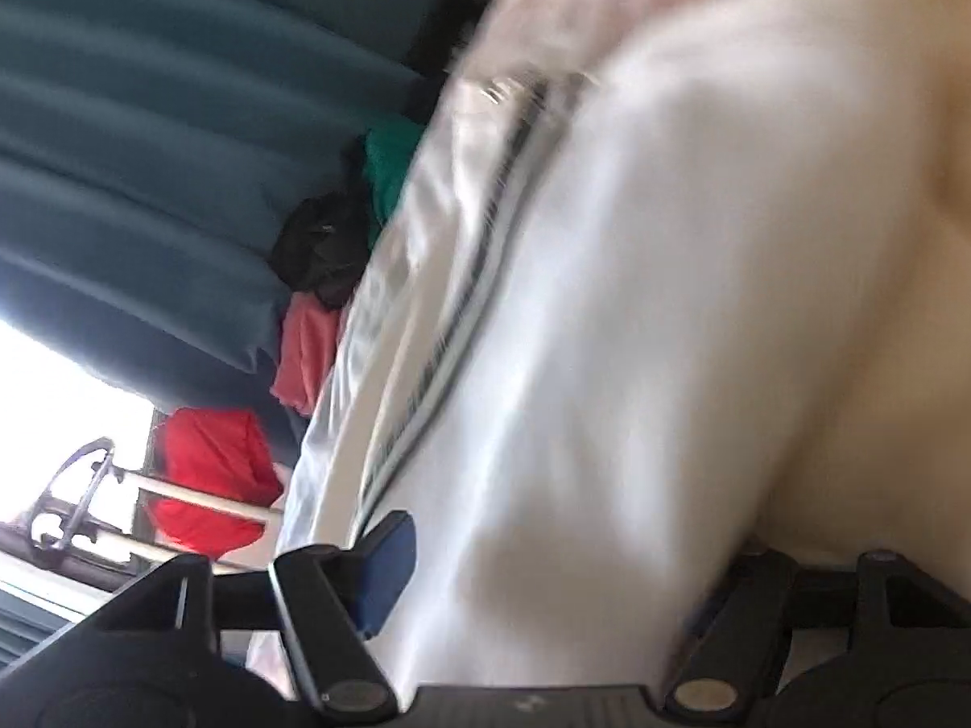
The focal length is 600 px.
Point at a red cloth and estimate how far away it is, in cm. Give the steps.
Position in the image: (310, 330)
Edge pixels: (293, 408), (318, 299)
Apparent size = sqrt((318 - 293)^2 + (408 - 299)^2) = 112 px
Physical size: about 23.9 cm
Distance from the camera = focal length * physical size / apparent size = 600 * 23.9 / 112 = 128.0 cm
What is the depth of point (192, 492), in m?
1.093
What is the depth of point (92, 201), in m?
1.107
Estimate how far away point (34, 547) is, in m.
0.773
